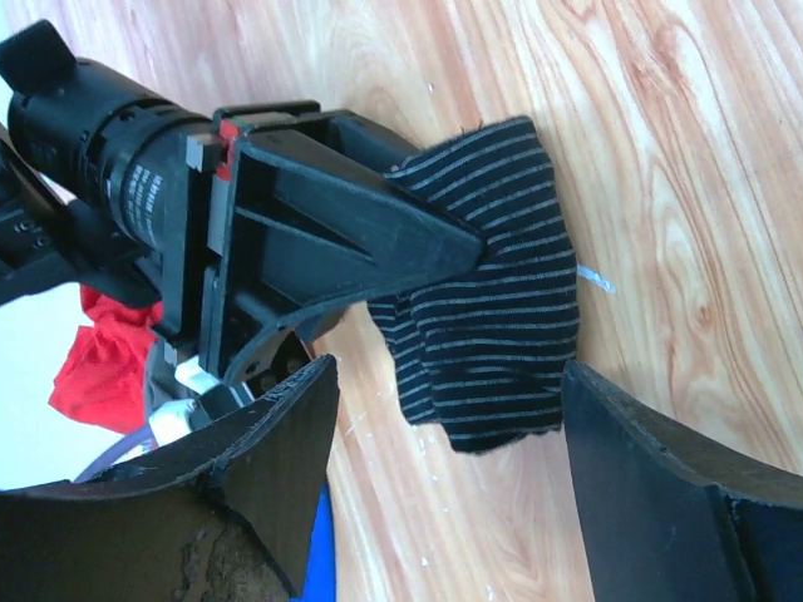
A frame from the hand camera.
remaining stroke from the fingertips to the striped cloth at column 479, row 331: 0.7 in
